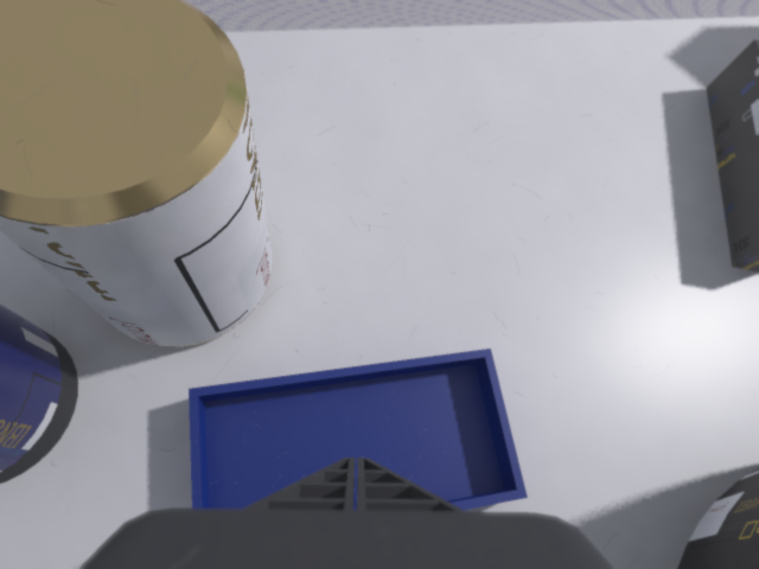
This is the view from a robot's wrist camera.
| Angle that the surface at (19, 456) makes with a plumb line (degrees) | 1° |
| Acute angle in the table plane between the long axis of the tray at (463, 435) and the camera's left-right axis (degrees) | 9° |
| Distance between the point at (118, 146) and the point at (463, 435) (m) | 0.159 meters |
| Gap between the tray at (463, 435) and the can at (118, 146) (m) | 0.020 meters |
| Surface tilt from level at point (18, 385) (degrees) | 90° |
